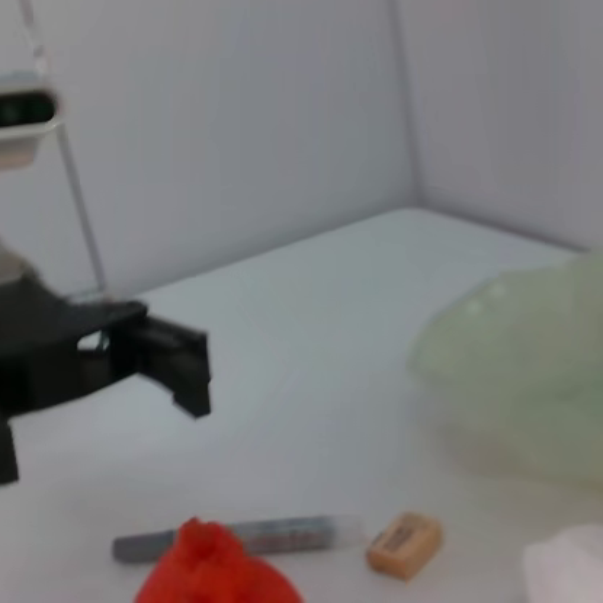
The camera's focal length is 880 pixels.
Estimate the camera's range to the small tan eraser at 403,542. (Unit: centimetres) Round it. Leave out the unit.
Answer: 40
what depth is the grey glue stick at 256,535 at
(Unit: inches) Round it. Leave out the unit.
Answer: 17
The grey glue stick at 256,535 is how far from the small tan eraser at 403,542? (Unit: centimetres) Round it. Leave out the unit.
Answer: 7
